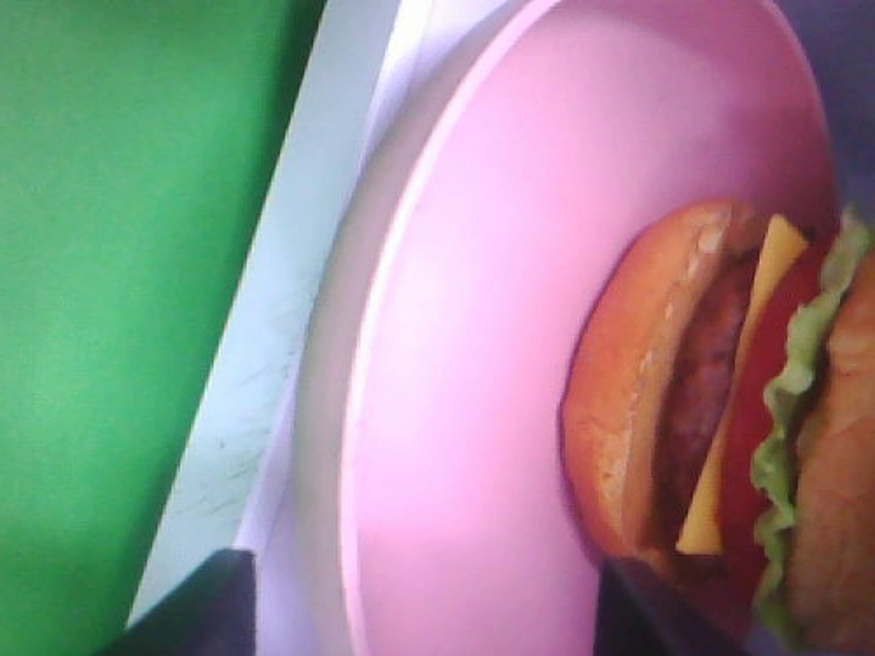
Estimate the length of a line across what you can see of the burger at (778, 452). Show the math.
Actual size: about 10.2 cm
Edge pixels: (778, 216), (778, 635)
Size in the image = 635 - 216 = 419 px
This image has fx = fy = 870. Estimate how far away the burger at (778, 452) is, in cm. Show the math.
Depth = focal length * actual size / size in the image = 870 * 10.2 / 419 = 21.2 cm
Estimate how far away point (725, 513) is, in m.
0.208
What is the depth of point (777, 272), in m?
0.217
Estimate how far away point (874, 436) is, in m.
0.187
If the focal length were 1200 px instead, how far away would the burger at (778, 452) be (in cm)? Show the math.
Depth = focal length * actual size / size in the image = 1200 * 10.2 / 419 = 29.2 cm
